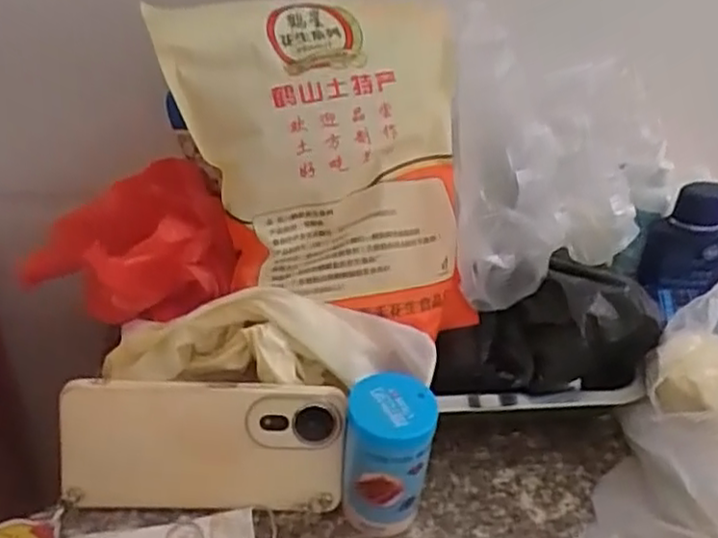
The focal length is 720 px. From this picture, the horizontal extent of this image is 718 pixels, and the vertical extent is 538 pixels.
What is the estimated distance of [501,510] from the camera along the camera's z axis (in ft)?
1.475

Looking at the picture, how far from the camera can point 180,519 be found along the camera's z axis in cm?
42.4

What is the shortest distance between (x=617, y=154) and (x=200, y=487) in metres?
0.322

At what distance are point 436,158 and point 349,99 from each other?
0.075 meters

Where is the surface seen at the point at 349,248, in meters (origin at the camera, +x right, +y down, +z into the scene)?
(-0.006, -0.013, 0.454)

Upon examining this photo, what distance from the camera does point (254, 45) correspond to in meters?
0.451

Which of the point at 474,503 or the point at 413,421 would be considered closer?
the point at 413,421

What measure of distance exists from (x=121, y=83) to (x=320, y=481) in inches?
15.70

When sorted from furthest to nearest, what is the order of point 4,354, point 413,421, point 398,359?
point 4,354, point 398,359, point 413,421

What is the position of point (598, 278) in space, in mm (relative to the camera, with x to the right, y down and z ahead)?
(161, 6, 485)

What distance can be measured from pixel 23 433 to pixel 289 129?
1.489 ft

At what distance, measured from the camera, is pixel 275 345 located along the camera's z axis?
432 millimetres

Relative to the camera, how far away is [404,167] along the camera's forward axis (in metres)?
0.472

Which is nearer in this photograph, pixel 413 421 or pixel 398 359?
pixel 413 421

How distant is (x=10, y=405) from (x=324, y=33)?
0.487 metres

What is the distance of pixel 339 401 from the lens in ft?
1.373

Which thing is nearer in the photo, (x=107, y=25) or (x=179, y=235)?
(x=179, y=235)

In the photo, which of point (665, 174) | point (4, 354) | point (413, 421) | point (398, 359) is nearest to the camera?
point (413, 421)

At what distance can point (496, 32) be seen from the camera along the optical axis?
40.3cm

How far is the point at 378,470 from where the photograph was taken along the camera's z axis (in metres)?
0.393

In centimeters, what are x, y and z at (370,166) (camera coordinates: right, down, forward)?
(0.7, -6.6, 46.1)

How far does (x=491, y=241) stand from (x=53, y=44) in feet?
1.571

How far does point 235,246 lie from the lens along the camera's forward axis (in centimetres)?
48.0
